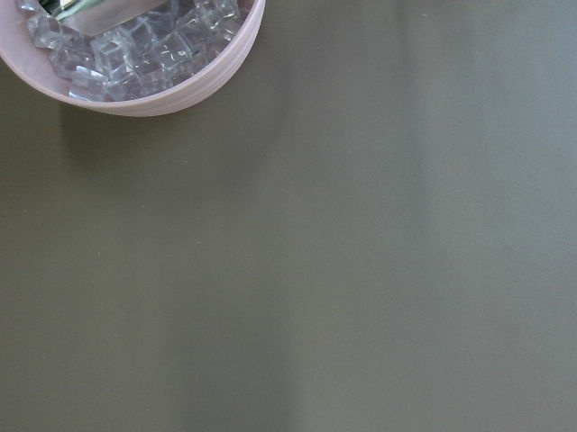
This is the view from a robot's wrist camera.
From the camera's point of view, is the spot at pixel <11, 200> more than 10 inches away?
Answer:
yep
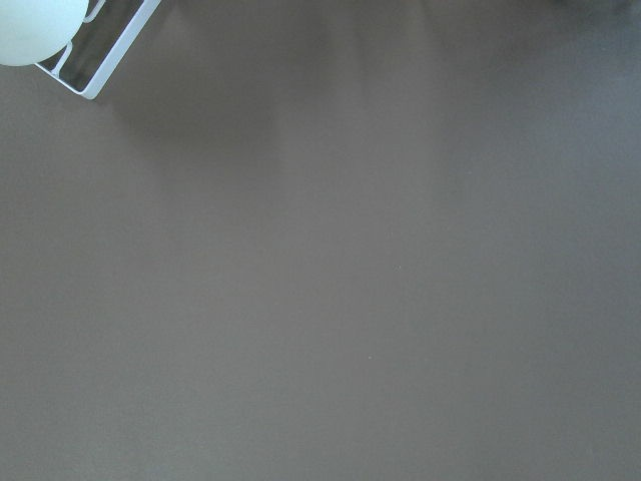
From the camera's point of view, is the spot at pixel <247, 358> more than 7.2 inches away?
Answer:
yep
